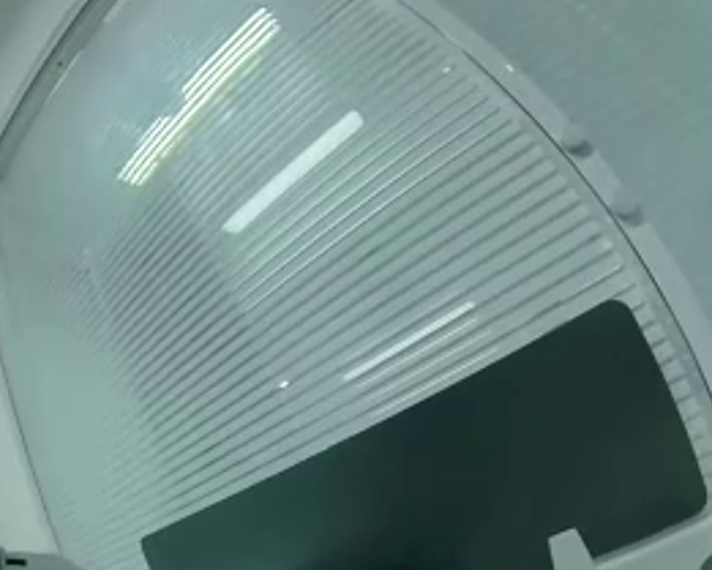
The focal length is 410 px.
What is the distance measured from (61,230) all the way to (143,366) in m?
0.472

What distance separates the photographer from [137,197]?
0.766 m

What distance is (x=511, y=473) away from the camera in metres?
0.418

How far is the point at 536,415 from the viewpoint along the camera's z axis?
16.75 inches

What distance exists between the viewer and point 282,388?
0.570 meters

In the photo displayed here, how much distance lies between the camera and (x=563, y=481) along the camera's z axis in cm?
40.1

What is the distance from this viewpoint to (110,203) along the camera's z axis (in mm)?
798

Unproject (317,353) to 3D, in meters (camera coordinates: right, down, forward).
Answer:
(-0.050, 0.090, 0.564)

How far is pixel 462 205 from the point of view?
1.771 ft

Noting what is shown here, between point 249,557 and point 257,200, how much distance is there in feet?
1.785

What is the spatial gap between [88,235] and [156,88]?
13.57 inches

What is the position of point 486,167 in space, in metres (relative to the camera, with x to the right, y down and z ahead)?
(0.159, -0.144, 0.539)

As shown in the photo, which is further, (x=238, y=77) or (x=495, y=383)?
(x=238, y=77)

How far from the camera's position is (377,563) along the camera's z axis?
1.418ft

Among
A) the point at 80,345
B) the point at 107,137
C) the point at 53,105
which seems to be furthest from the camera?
the point at 53,105

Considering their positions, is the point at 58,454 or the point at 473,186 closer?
the point at 473,186

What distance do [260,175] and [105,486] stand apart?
66.2cm

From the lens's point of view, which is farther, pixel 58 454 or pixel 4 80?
pixel 4 80

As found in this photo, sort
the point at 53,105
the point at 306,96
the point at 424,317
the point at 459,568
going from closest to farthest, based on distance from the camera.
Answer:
the point at 459,568, the point at 424,317, the point at 306,96, the point at 53,105

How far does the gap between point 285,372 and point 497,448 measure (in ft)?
0.976

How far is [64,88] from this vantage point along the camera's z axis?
99.2cm

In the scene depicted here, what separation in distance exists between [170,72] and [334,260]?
0.570 meters

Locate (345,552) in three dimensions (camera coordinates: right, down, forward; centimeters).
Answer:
(0.3, 32.4, 44.6)
